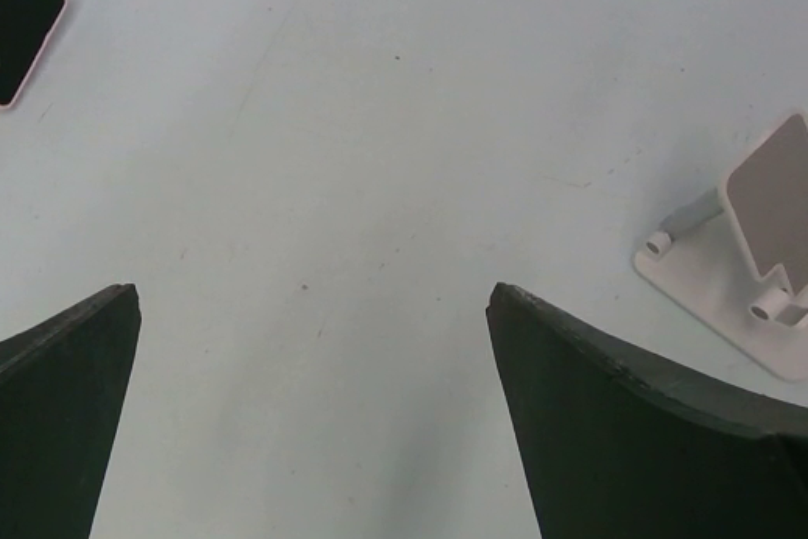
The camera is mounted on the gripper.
Robot, is the white stand at (702, 239) under 0.2 metres from your finger tips? Write 1 for yes and 0 for no.
0
